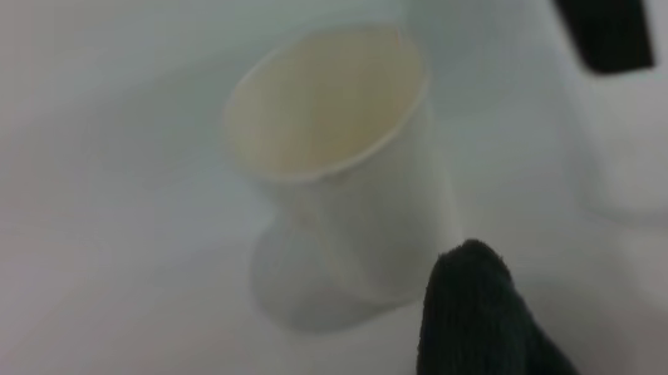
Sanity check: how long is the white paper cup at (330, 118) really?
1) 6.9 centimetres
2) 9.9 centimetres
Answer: 2
